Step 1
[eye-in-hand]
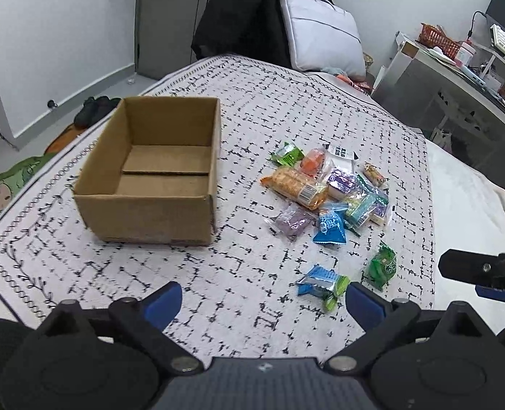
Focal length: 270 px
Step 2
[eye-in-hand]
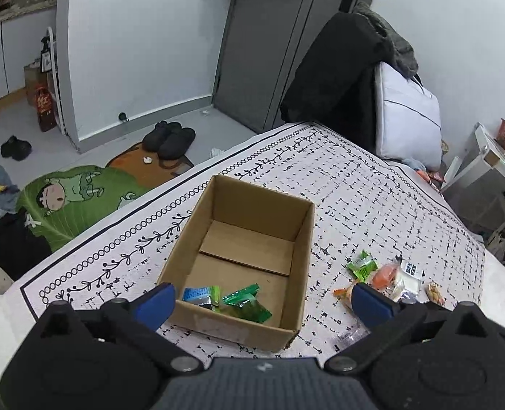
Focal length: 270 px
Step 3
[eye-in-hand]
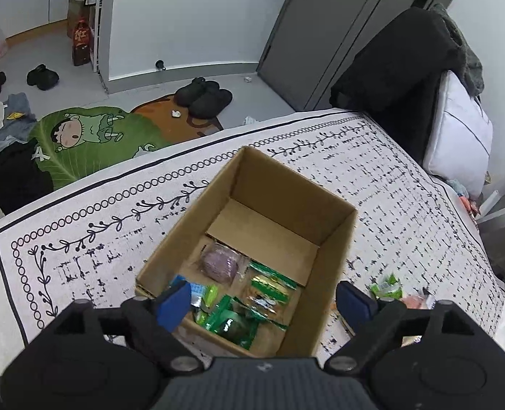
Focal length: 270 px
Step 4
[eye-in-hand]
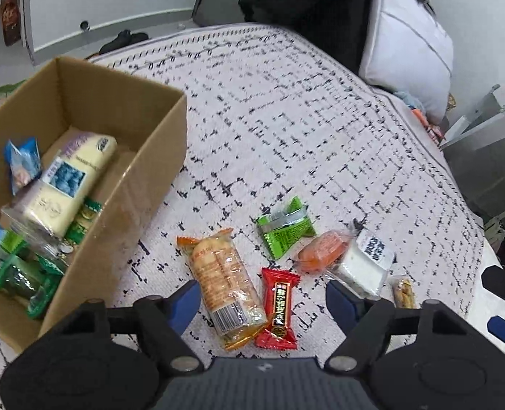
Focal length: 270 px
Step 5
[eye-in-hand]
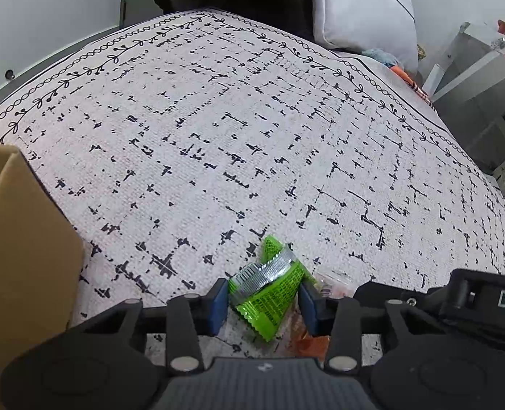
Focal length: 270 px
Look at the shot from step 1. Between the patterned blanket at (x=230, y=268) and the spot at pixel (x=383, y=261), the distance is 19.1 centimeters.
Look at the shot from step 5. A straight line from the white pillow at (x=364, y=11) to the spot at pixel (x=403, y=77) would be 13.7 centimeters long.
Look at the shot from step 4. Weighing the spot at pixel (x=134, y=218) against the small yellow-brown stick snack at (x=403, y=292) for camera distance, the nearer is the spot at pixel (x=134, y=218).
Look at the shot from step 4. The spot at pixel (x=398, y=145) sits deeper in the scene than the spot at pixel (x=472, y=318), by 11.9 centimeters.
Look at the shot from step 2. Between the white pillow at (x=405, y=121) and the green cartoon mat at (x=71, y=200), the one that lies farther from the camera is the green cartoon mat.
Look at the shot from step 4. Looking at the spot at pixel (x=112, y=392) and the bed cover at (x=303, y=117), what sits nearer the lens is the spot at pixel (x=112, y=392).
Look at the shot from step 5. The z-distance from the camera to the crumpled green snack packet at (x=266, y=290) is 13.8 centimeters.
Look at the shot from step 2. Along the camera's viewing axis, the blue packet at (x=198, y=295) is 32.3 centimeters out.
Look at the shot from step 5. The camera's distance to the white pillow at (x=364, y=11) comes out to 34.2 centimeters.
